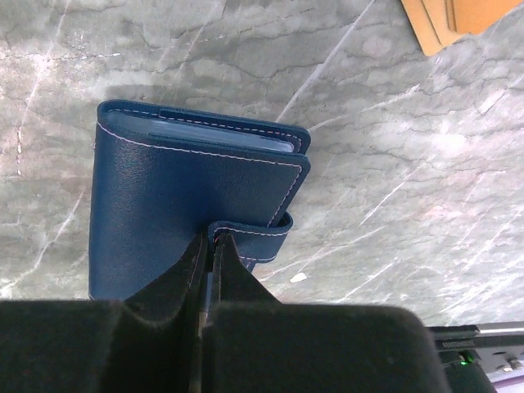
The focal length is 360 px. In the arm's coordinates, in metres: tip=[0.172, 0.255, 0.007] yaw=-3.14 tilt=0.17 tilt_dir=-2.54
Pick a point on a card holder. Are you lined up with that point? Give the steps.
Card holder: at (179, 187)
Spot straight below the gripper: (208, 212)
Error right in the picture ~ -0.011 m
Error up in the picture ~ 0.031 m
Picture right, in the arm's axes = (cos(yaw), sin(yaw)) = (cos(-3.14), sin(-3.14)) = (-1.000, -0.002)
Picture up, in the arm's axes = (-sin(yaw), cos(yaw)) = (0.002, -1.000)
Move = error right * picture right + error up * picture up = -0.011 * (-1.000, -0.002) + 0.031 * (0.002, -1.000) = (0.011, -0.031) m
Target = tip + move = (0.172, 0.255) + (0.011, -0.031) = (0.183, 0.224) m
Distance to move = sqrt(0.011**2 + (-0.031)**2) = 0.033 m
Lined up (within 0.02 m)? 0.033 >= 0.02, so no
